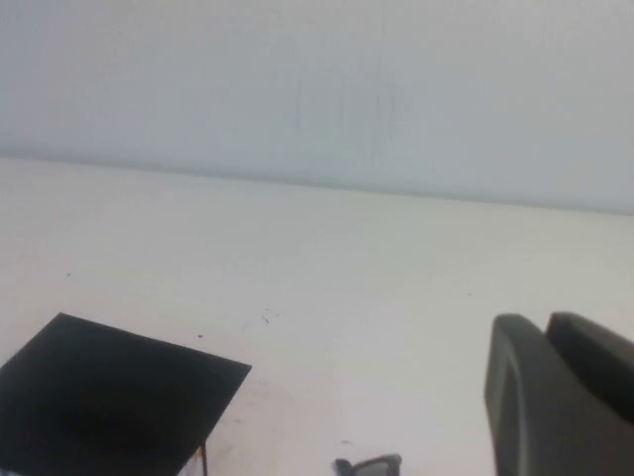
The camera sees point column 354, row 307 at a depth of 22 in.
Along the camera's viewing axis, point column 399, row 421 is 17 in out.
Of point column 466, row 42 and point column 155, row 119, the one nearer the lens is point column 466, row 42.
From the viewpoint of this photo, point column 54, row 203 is 29 in away.
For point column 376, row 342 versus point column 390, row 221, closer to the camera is point column 376, row 342.
